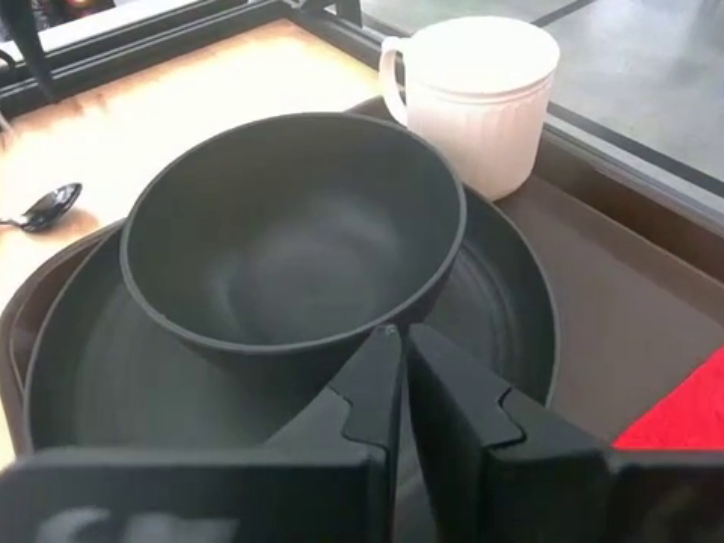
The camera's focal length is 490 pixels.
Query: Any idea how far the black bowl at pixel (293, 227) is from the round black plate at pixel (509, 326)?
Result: Estimated: 13 centimeters.
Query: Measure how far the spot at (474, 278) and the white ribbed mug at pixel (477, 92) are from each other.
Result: ~10 centimeters
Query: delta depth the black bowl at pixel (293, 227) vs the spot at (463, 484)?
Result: Something like 21 centimeters.
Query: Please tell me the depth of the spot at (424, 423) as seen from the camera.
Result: It's roughly 9 centimeters from the lens.
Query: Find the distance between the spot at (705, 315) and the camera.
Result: Close to 25 centimeters.
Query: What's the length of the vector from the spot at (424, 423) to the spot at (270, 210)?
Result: Around 20 centimeters, point to point.
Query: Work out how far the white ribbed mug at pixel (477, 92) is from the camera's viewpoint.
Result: It's about 25 centimeters away.
